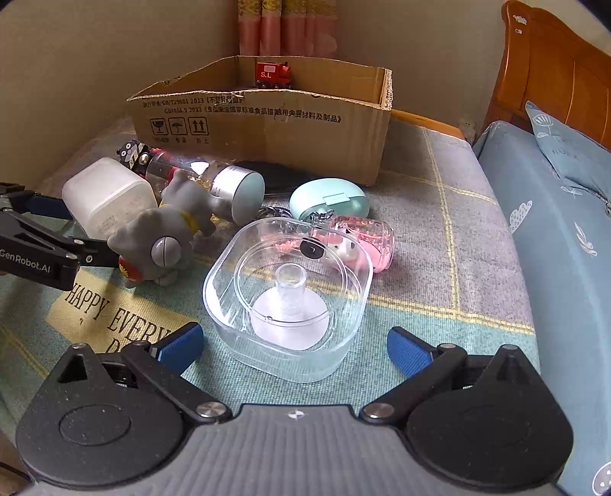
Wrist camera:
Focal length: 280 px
far object pixel 101,165 vs the pink keychain	pixel 101,165
pixel 100,179 z-depth	0.18 metres
the mint case depth	0.19 metres
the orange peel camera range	no orange peel visible
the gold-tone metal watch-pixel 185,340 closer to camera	not in the image
